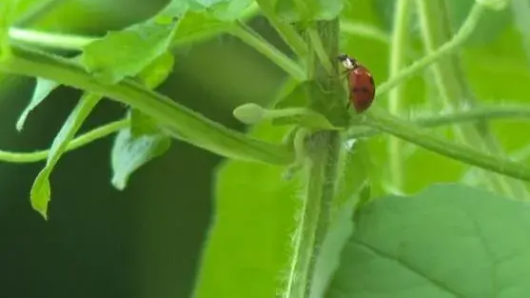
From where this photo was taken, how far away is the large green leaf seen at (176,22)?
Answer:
~6.6 inches
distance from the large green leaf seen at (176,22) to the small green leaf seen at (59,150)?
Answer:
~0.9 inches
